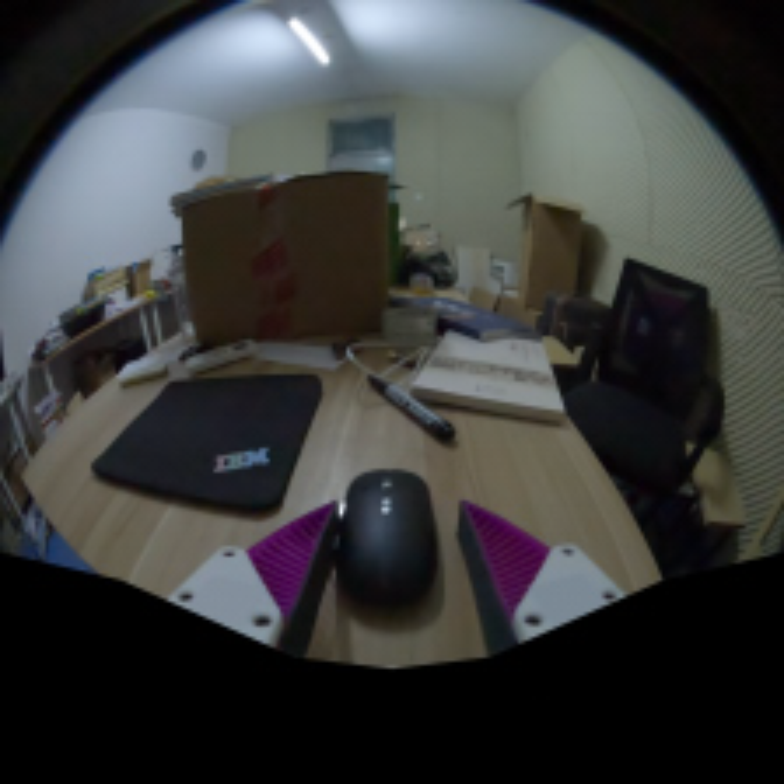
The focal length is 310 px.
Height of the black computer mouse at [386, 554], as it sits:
4 cm
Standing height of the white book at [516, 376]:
2 cm
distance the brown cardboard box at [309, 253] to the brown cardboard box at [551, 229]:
178 cm
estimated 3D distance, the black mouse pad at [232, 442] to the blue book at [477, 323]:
44 cm
